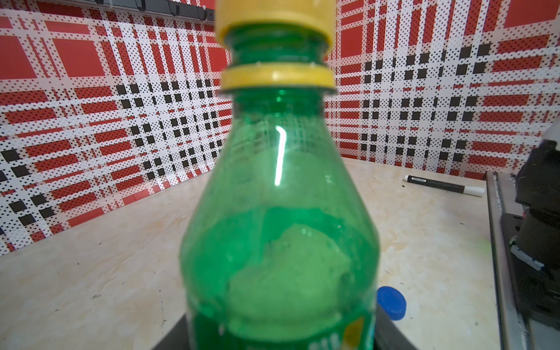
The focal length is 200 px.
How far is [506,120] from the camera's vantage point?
1.500 ft

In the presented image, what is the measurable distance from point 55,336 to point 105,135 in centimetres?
43.3

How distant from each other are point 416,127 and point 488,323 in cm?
48.2

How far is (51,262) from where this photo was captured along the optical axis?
1.191 feet

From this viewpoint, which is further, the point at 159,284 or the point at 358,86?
the point at 358,86

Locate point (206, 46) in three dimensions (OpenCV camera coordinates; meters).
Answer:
(-0.255, -0.391, 0.650)

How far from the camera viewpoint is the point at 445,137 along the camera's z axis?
1.767 feet

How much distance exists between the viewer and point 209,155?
2.478 ft

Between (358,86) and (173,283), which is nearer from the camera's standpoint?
(173,283)

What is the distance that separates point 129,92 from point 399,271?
719 millimetres

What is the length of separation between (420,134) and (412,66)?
0.177 m

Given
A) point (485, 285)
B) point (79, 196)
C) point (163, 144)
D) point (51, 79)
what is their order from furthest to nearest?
point (163, 144)
point (79, 196)
point (51, 79)
point (485, 285)

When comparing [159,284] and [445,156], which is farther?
[445,156]

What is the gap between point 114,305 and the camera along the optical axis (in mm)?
274

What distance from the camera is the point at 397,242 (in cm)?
32.9

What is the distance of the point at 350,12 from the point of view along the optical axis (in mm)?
582

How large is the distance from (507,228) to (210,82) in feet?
2.694

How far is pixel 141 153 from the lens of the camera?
58.6 cm

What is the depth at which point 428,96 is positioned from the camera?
1.752 ft

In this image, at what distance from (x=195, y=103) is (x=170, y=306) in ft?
1.924

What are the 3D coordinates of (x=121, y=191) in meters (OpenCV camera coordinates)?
(-0.470, 0.050, 0.570)

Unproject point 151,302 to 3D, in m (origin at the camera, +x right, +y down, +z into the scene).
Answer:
(-0.183, 0.169, 0.272)

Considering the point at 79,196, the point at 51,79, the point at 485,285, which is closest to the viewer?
the point at 485,285
